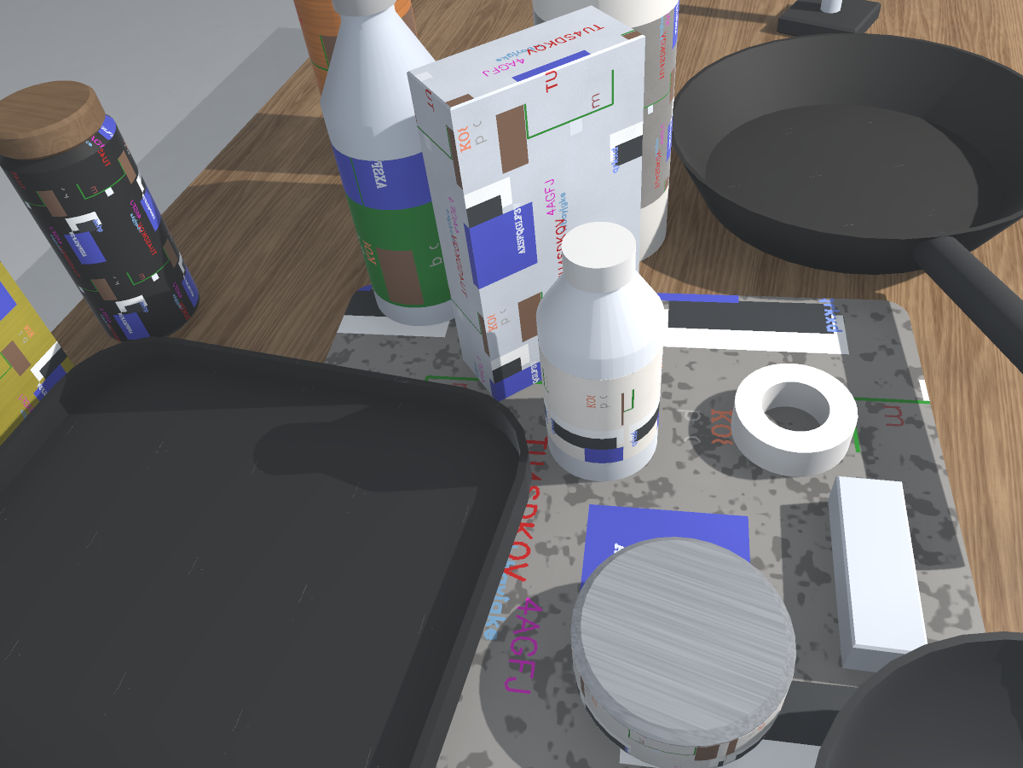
3D dist the block at (874,573) to the box at (528,171) (millimetres) = 222
3D dist the pan at (864,160) to pixel (731,554) (millimetres) = 349
3D dist pixel (757,195) to pixel (523,279) (millimetres) = 226
3D dist pixel (388,491) to pixel (150,473) (millimetres) = 131
3D dist pixel (638,152) to pixel (34,159) (millimetres) = 298
the pan at (864,160) depth estimate (millimetres) = 558
